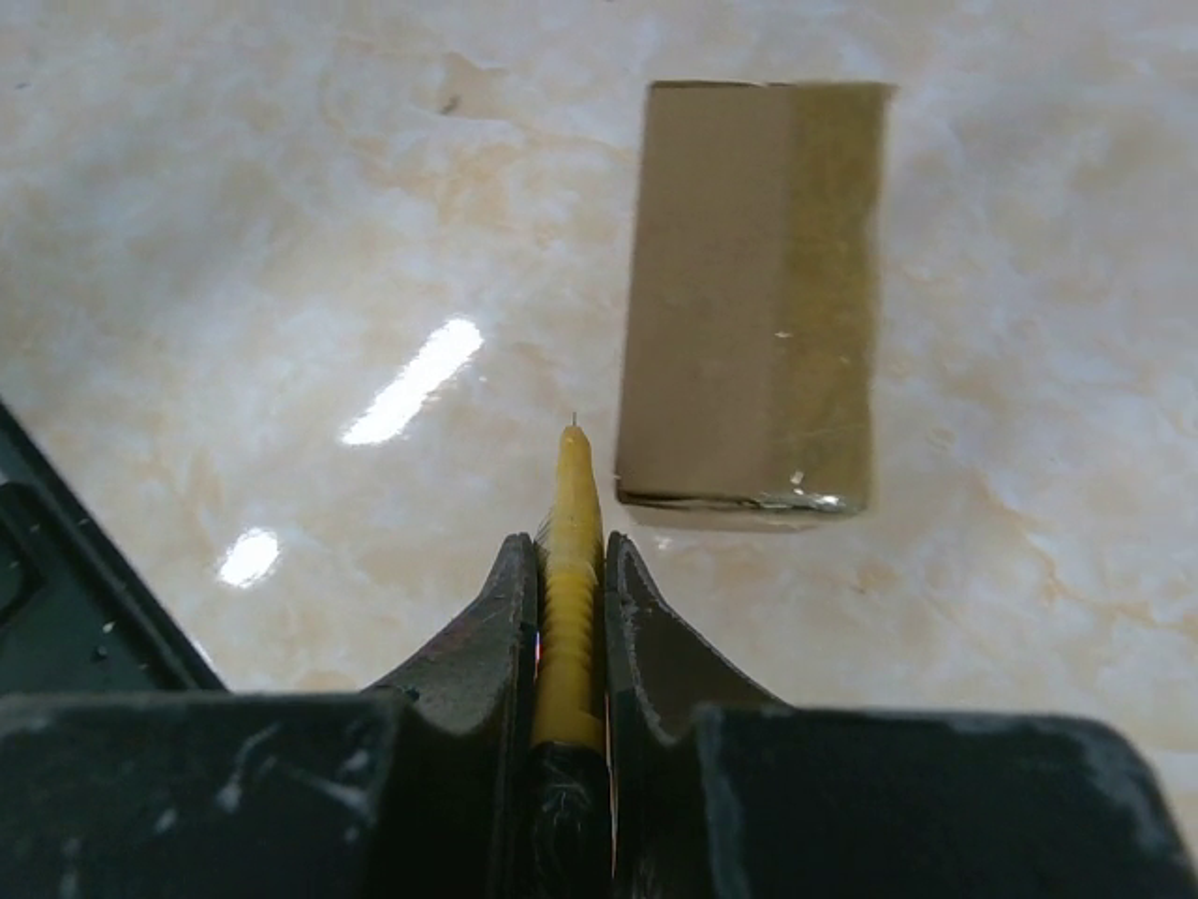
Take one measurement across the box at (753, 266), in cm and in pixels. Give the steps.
True size ≈ 11.0 cm
Endpoints: (742, 510), (762, 84)
Apparent size = √((762 - 742)² + (510 - 84)²) = 426 px
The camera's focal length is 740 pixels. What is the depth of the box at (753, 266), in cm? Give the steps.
Depth = focal length × true size / apparent size = 740 × 11.0 / 426 = 19.1 cm
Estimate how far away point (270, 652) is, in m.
0.290
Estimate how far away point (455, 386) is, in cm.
29.7
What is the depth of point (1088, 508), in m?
0.260
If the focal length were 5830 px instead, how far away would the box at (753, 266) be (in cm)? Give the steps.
Depth = focal length × true size / apparent size = 5830 × 11.0 / 426 = 150.5 cm
